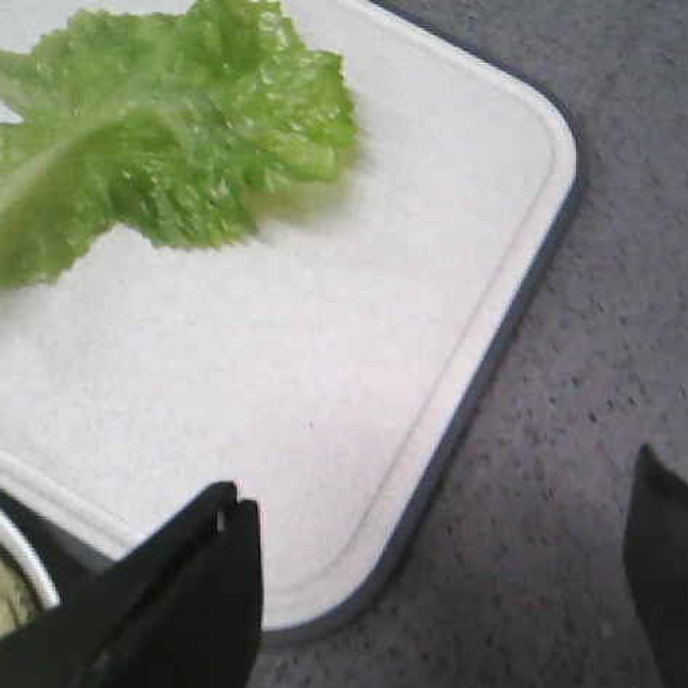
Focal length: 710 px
In the image, the sideways direction toward the cutting board at (300, 364) for the gripper is left.
Moving the lettuce at (163, 117) over to the cutting board at (300, 364) requires a horizontal shift in the frame to the right.
Vertical direction in the photo, the lettuce at (163, 117) to the cutting board at (300, 364): down.
